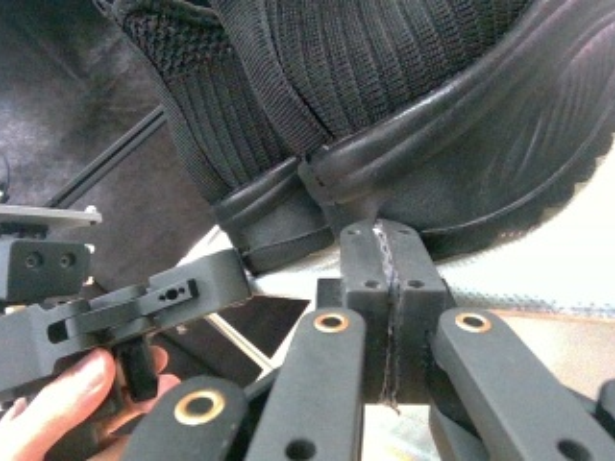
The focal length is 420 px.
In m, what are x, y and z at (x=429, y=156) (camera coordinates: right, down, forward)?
(0.037, -0.022, 0.123)

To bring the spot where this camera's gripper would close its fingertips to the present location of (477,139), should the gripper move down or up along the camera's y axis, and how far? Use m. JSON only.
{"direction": "up", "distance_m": 0.036}

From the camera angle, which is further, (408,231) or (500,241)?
(500,241)

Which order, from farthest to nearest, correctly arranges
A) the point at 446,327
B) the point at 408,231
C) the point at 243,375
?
the point at 243,375, the point at 408,231, the point at 446,327

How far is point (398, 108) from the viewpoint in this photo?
0.122 m

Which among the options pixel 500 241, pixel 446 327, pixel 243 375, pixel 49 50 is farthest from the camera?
pixel 243 375

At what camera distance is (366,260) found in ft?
0.301

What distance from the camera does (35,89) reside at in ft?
3.509

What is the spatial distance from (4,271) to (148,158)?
107.6cm

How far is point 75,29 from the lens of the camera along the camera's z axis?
1.107 m

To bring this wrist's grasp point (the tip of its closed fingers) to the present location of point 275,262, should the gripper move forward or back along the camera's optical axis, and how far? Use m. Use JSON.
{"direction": "forward", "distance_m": 0.074}

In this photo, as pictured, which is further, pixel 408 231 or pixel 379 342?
pixel 408 231

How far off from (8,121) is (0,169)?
0.121m

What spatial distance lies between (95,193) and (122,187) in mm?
67

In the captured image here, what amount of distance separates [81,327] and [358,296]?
0.135 metres

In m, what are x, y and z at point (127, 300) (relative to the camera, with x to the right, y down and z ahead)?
(-0.073, 0.029, 0.177)

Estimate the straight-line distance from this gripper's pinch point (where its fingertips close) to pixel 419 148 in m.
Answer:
0.037

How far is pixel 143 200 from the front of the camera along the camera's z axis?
1204mm

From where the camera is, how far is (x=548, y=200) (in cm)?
12.3

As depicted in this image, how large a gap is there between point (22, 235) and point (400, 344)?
0.212 meters

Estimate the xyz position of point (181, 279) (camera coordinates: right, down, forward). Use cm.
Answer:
(-5.2, 2.1, 18.0)

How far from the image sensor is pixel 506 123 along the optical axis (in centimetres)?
11.8

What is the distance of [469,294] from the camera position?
0.312 ft

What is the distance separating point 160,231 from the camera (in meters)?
1.232

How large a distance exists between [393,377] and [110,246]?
122.1 centimetres

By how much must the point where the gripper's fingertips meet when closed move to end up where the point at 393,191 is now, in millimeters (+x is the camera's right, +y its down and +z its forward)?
(10, -21, 20)

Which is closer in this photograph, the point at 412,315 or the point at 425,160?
the point at 412,315
